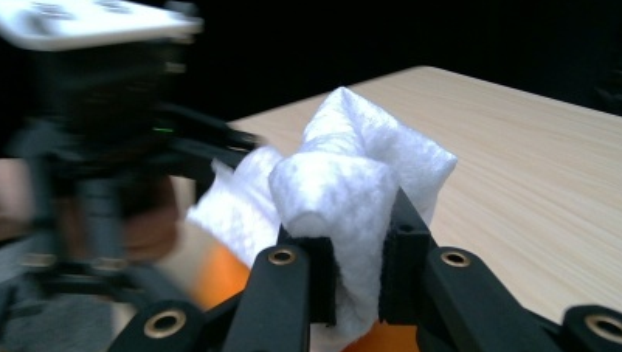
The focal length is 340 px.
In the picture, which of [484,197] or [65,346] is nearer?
[484,197]

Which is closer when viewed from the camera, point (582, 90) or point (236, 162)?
point (236, 162)

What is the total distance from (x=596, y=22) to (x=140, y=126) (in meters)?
1.693

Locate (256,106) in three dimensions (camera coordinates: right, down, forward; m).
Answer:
(-0.117, -0.151, 0.731)

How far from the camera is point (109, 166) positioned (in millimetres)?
157

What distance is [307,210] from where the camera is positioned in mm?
73

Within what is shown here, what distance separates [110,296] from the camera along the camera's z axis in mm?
123

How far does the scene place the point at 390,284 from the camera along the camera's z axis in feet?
0.257

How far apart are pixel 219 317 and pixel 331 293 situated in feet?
0.086

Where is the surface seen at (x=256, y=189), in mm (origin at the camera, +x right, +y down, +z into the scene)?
(-20, 5, 124)

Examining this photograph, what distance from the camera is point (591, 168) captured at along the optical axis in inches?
13.59

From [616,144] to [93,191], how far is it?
0.500 meters

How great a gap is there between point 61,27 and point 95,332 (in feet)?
3.905

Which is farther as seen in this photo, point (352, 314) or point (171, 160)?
point (171, 160)

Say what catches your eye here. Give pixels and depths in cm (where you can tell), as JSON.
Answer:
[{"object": "wipe", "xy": [359, 196], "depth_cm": 7.6}, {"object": "orange toy", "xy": [221, 275]}]

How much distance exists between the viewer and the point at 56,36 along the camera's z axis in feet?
0.408

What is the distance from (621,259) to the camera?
0.814 ft

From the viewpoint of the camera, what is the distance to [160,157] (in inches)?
6.82
